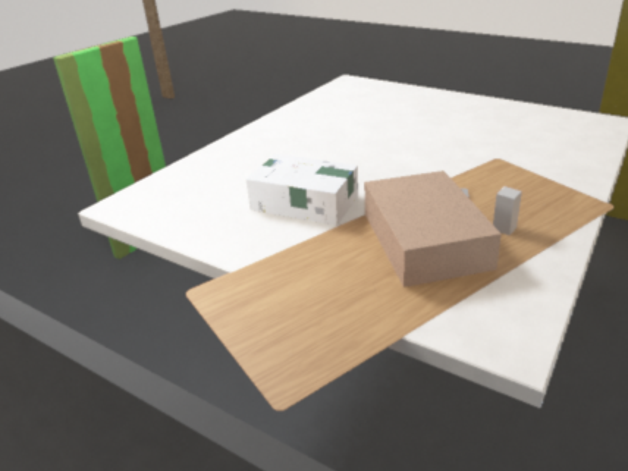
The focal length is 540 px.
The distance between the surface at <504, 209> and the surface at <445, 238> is 15.3 cm.
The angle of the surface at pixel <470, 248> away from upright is 0°.
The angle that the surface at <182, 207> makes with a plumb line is 90°.
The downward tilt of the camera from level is 34°.
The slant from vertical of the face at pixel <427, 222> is 90°.
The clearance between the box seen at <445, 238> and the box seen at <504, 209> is 4.3 cm.
